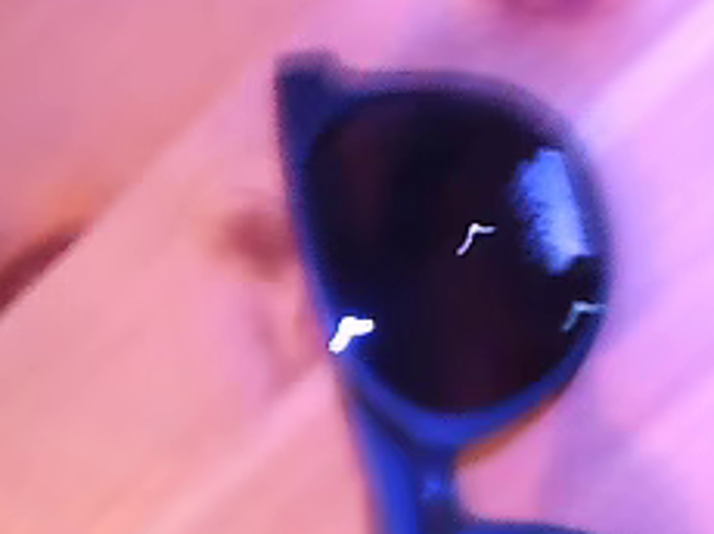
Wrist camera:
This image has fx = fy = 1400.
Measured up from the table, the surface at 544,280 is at 0.02 metres.
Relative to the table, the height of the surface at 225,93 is 0.00 metres.
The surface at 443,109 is 0.02 metres above the table.
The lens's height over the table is 0.23 metres.
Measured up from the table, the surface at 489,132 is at 0.02 metres.
